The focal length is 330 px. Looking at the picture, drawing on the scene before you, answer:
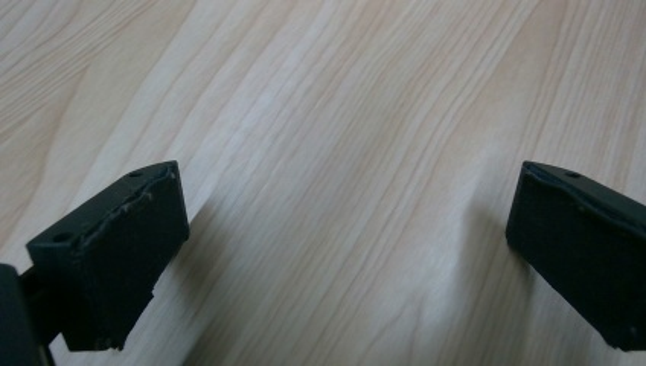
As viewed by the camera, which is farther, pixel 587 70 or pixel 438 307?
pixel 587 70

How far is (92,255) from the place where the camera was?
5.4cm

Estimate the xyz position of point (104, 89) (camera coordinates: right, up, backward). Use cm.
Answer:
(-7.6, 3.3, -11.4)

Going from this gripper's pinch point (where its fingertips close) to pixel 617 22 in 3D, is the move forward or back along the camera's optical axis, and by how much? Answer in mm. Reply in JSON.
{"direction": "forward", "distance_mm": 21}

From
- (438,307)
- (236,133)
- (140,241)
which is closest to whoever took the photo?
(140,241)

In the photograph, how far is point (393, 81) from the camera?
0.384 feet

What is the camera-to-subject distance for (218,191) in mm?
101

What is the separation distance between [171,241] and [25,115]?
0.267ft

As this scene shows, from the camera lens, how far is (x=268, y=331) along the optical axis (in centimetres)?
8.6

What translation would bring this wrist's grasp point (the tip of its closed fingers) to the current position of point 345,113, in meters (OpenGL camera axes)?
(0.003, 0.019, -0.004)

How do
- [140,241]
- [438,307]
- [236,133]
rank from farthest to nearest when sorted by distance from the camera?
1. [236,133]
2. [438,307]
3. [140,241]

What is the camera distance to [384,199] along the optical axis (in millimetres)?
100

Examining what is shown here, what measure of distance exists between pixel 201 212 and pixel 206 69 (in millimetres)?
54

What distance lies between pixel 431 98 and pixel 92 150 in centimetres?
11.4

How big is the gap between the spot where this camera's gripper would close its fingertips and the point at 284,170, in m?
0.02

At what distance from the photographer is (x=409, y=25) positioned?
12.8 cm

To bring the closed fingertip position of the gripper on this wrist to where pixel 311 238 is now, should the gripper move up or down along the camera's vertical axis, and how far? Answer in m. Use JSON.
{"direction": "down", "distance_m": 0.021}

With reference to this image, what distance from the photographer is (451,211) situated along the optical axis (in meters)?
0.10

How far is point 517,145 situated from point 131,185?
4.39 inches

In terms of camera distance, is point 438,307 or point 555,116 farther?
point 555,116

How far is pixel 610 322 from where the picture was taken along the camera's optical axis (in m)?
0.06

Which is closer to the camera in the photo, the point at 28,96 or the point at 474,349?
the point at 474,349

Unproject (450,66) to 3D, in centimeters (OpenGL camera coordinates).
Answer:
(4.6, 4.3, -12.0)

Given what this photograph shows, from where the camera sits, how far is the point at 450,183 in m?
0.10

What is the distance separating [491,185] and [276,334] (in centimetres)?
7.7

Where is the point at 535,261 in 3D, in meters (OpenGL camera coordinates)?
(0.050, -0.019, -0.078)

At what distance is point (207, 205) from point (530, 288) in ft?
0.31
